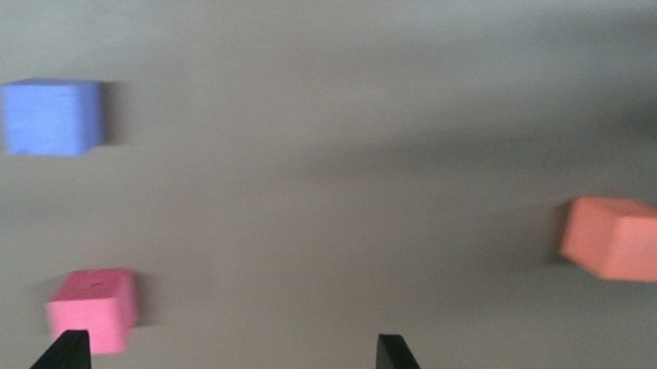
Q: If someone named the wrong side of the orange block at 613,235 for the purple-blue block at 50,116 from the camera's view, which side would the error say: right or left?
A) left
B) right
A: B
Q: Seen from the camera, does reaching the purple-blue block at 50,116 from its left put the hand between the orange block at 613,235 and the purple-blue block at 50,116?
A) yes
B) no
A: B
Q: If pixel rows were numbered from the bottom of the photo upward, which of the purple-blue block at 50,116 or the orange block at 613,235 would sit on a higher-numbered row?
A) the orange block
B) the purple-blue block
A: B
